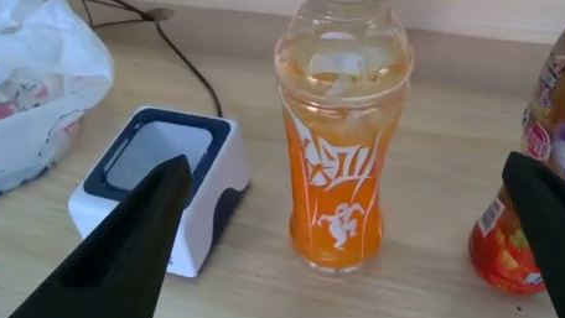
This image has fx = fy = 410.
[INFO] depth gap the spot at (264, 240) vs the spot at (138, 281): 0.238 metres
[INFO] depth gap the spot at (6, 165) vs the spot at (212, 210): 0.078 metres
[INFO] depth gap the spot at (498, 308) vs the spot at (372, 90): 0.081 metres
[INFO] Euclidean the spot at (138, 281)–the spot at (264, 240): 0.242 metres
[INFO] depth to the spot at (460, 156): 0.375 metres
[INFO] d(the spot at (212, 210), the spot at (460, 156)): 0.235 metres
